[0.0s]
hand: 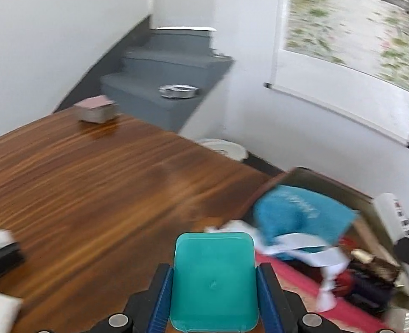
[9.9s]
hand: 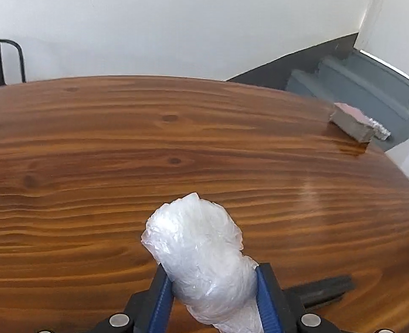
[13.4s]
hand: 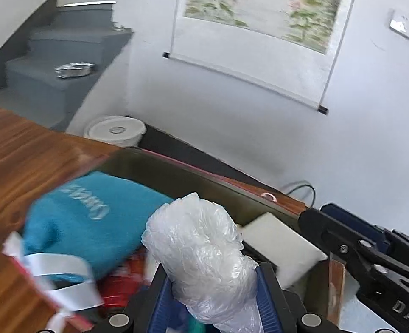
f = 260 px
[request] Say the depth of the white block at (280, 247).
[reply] 0.205 metres
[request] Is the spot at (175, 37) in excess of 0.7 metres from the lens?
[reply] Yep
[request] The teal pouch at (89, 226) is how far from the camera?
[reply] 0.162 metres
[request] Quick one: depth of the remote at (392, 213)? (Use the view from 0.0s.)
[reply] 0.175 metres
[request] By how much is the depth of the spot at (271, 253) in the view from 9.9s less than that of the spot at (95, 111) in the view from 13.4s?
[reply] 1.126 metres
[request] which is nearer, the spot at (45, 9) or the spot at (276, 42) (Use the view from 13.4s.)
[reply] The spot at (276, 42)
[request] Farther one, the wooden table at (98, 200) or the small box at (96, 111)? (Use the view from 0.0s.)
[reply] The small box
